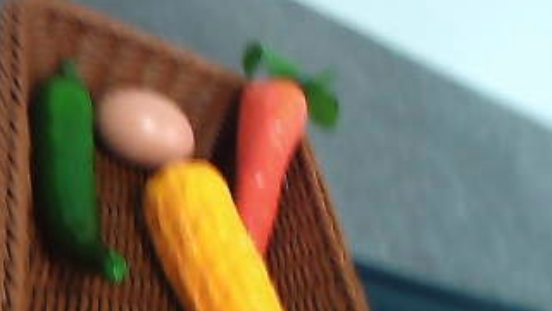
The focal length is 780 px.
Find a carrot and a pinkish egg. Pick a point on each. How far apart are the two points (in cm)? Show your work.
Carrot: at (268, 147), depth ≈ 45.8 cm
Pinkish egg: at (145, 123), depth ≈ 43.7 cm
Difference across the image ≈ 6.8 cm
Depth difference = 45.8 - 43.7 = 2.1 cm
Distance = sqrt(difference across the image^2 + depth difference^2) = sqrt(6.8^2 + 2.1^2) = 7.1 cm
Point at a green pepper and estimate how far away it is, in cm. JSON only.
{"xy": [68, 168], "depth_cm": 38.7}
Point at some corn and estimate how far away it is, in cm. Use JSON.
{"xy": [221, 273], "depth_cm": 37.9}
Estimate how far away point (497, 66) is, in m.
0.989
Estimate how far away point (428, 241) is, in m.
0.641
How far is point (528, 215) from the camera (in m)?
0.811
